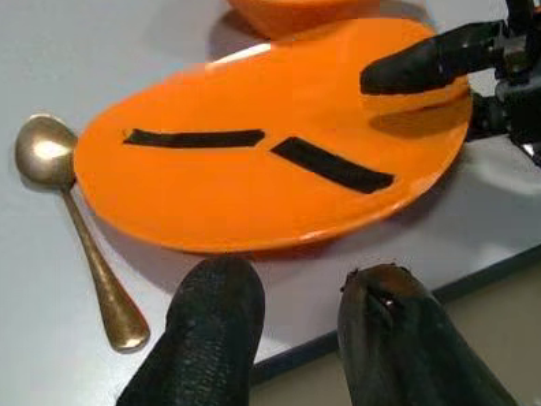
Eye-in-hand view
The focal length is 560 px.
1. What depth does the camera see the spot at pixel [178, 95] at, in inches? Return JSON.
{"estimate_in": 14.6}
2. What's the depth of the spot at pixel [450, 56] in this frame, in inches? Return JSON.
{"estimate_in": 10.3}
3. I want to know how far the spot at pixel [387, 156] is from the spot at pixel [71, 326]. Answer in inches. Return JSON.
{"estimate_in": 6.9}
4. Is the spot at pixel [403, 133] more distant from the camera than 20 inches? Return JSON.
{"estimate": false}
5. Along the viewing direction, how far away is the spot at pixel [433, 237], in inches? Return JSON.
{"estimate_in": 10.8}
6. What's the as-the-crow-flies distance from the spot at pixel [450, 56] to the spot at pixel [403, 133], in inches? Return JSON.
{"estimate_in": 1.9}
